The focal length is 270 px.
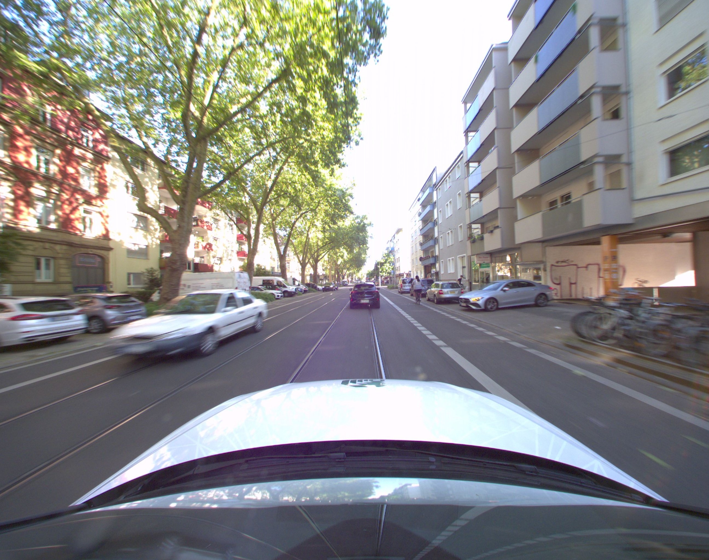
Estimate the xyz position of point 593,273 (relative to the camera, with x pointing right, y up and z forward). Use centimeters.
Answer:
(1398, 31, 1580)

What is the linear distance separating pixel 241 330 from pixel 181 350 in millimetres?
1671

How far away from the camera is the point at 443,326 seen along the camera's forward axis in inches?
355

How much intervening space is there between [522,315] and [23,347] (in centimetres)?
1667

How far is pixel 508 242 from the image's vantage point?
18.4 meters

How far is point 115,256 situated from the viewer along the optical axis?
2256cm

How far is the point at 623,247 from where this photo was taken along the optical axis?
15.8 m

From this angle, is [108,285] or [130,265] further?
[130,265]

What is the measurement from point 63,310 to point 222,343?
584 cm

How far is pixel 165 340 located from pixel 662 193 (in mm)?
16152

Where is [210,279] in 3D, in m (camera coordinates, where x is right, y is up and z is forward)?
(-9.19, -0.07, 16.41)

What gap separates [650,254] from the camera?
1574cm

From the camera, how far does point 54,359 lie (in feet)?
21.0

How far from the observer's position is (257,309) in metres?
8.34

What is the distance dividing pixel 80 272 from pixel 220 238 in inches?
794

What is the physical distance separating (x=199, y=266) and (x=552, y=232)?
35.5 metres

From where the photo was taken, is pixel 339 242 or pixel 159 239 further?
pixel 339 242

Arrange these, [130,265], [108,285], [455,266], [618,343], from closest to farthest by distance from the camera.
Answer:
[618,343] < [108,285] < [130,265] < [455,266]

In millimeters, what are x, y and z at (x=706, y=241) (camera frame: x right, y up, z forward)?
(15292, 1627, 11704)

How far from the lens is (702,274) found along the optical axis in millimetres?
11694

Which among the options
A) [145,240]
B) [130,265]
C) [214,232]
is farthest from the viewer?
[214,232]

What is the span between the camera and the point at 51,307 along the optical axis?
767 centimetres

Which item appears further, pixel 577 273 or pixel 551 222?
pixel 577 273
